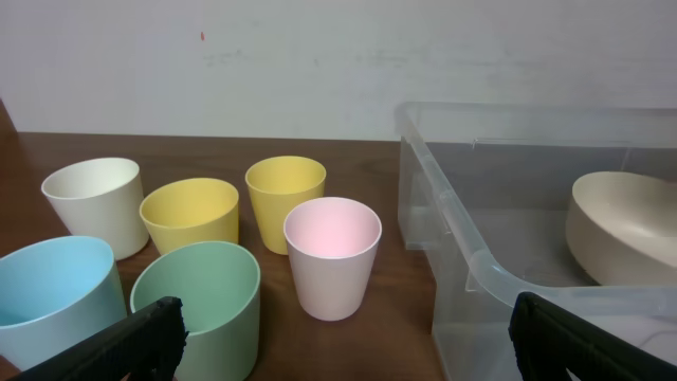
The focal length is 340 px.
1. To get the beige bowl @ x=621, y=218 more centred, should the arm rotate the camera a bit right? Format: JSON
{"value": "yes"}
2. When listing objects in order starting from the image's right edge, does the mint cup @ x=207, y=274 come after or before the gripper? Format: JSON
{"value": "after"}
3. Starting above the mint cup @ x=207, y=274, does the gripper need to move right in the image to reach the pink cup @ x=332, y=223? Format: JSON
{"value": "yes"}
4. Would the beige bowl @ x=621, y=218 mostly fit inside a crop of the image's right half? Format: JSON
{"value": "yes"}
